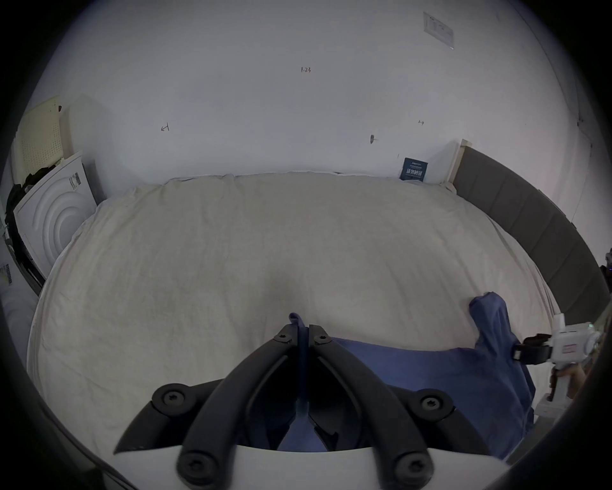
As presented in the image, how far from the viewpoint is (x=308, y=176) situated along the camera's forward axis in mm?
705

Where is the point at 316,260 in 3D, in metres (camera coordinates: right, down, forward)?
(0.019, 0.028, 0.360)

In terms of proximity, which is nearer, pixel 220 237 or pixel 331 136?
pixel 220 237

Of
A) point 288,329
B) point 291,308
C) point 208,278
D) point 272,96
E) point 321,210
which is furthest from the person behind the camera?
point 272,96

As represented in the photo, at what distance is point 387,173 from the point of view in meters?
0.863

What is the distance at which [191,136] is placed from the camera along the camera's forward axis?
61.0 cm

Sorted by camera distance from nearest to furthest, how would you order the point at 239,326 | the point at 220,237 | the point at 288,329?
1. the point at 288,329
2. the point at 239,326
3. the point at 220,237

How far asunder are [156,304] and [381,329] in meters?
0.391

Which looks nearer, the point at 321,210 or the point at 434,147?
the point at 321,210

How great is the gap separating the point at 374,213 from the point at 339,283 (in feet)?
0.967

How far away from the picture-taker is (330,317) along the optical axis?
0.270 meters

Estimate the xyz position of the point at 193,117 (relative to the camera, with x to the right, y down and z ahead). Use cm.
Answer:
(-49.0, -56.0, 55.6)

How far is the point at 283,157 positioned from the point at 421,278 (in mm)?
725

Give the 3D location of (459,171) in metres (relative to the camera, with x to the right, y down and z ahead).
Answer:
(0.888, -0.431, 0.748)

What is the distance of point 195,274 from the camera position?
30.5 centimetres

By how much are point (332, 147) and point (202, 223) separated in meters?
0.647

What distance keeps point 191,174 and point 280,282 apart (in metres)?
0.781

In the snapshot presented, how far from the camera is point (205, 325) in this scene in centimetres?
23.7

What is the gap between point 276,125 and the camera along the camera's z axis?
2.154 ft

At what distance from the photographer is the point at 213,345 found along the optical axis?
21.6 centimetres

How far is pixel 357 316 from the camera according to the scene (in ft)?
0.898

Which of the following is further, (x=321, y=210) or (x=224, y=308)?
(x=321, y=210)

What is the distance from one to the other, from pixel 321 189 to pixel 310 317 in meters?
0.466
